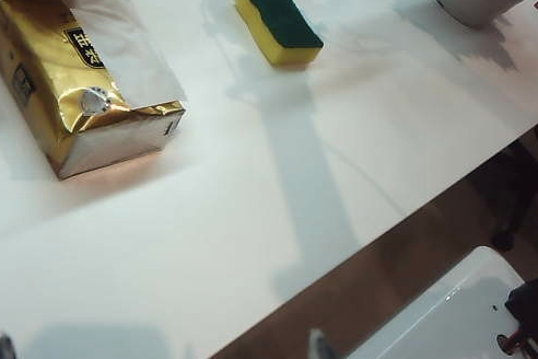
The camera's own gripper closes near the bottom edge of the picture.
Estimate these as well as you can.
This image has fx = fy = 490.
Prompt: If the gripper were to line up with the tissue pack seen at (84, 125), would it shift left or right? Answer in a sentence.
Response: The side of the gripper that the tissue pack seen at (84, 125) is on is the left.

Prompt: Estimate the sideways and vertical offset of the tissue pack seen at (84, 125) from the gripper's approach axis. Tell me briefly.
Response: Go 7.9 cm left and 6.8 cm down.

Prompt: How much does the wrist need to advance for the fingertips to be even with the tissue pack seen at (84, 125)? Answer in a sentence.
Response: Counting only the direction the gripper points, the tissue pack seen at (84, 125) is ahead of the jaw tips by 24.5 cm.

